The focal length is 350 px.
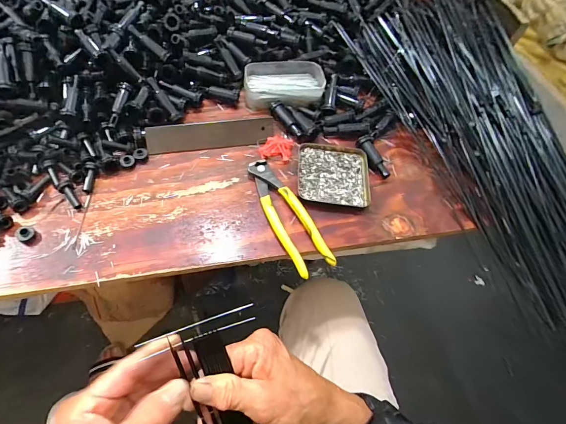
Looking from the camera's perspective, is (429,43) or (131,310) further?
(131,310)

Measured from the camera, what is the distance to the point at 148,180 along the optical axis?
0.437 metres

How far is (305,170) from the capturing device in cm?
47.4

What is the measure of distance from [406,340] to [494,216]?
714mm

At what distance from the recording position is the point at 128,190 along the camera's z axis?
42.5cm

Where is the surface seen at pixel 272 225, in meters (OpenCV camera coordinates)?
(-0.015, 0.017, 0.426)

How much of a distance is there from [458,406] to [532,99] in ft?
3.175

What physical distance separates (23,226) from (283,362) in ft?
1.065

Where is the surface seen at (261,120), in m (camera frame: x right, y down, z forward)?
(-0.031, -0.129, 0.486)

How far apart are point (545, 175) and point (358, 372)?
35.3 centimetres

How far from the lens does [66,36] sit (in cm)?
43.5

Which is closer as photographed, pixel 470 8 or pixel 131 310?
pixel 470 8

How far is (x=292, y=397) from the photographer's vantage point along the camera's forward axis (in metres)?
0.268

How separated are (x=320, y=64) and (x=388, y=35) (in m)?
0.121

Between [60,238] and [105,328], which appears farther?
[105,328]

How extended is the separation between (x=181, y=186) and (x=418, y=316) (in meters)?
0.889

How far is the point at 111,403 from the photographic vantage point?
241 mm

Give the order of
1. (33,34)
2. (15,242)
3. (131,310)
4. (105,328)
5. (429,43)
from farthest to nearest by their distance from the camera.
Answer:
(105,328) → (131,310) → (429,43) → (33,34) → (15,242)

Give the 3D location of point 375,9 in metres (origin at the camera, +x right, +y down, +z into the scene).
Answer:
(0.156, -0.345, 0.602)

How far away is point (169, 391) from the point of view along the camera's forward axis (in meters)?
0.240

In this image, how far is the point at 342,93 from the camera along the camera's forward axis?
0.529 metres

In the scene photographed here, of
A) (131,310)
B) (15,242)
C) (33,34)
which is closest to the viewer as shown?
(15,242)

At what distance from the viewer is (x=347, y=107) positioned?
0.524m
